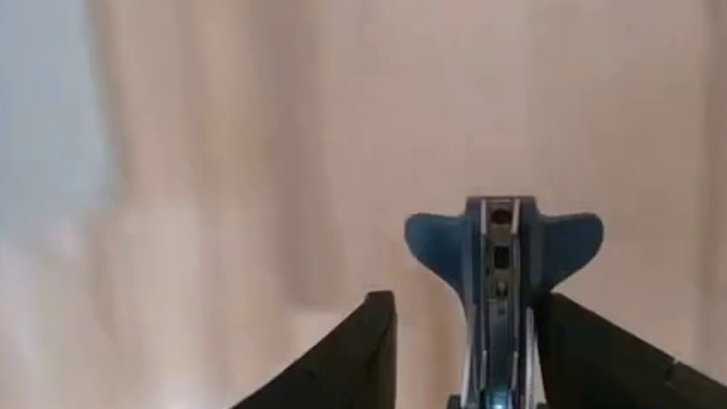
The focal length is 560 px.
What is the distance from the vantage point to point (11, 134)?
21.0 centimetres

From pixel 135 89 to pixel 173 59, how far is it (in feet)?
0.070

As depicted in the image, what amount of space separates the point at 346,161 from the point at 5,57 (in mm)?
126

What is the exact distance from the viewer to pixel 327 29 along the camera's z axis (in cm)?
17.8

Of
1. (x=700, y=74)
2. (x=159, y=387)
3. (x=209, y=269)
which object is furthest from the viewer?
(x=159, y=387)

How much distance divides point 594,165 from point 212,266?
141 millimetres

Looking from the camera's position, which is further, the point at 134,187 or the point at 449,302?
the point at 134,187

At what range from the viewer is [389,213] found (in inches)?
7.02

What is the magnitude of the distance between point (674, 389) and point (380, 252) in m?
0.124

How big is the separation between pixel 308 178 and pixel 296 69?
0.117 ft

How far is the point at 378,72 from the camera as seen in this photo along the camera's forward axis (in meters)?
0.173

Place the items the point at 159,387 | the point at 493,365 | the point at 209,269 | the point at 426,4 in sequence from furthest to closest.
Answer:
the point at 159,387
the point at 209,269
the point at 426,4
the point at 493,365

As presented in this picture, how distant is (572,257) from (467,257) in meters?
0.019

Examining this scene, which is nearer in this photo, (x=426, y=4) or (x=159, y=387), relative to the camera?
(x=426, y=4)

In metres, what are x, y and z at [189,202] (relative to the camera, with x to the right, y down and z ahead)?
(-0.064, 0.000, 0.214)

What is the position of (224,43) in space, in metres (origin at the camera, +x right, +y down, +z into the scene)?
(-0.046, -0.054, 0.196)

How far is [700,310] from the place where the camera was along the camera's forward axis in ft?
0.465

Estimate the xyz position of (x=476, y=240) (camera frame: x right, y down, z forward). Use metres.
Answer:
(0.020, 0.006, 0.094)

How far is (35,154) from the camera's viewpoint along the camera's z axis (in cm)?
21.1

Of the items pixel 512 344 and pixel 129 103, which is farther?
pixel 129 103

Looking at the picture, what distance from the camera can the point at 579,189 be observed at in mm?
151

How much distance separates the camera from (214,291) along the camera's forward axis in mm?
215

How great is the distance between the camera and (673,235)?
14.2 cm
